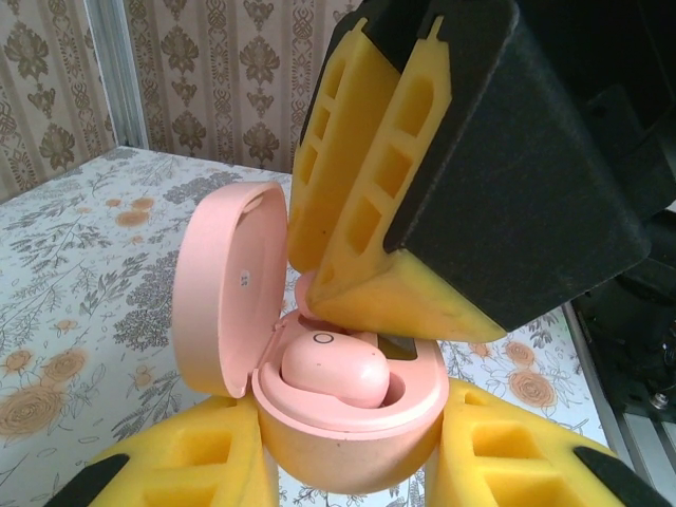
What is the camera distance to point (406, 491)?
0.275 metres

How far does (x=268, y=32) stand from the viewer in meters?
0.634

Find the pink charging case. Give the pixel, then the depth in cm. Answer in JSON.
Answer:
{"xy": [349, 433], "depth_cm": 6.8}

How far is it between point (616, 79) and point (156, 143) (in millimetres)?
849

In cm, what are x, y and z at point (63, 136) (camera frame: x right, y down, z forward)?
(-44.3, -18.7, 65.0)

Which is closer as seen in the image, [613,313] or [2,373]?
[2,373]

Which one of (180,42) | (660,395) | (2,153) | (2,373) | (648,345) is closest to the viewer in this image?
(2,373)

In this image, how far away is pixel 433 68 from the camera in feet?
0.215

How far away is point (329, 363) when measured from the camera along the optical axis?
7.5cm

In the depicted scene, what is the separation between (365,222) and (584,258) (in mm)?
41

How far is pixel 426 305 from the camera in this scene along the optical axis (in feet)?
0.246

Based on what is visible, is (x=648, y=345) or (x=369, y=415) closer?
(x=369, y=415)

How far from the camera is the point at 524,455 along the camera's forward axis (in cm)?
6.7

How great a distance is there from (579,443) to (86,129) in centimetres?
81.8

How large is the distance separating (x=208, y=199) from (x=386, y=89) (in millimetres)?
53

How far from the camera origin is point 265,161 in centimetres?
75.5

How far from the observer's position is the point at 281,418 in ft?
0.229

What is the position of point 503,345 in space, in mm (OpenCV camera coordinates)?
(157, 89, 397)
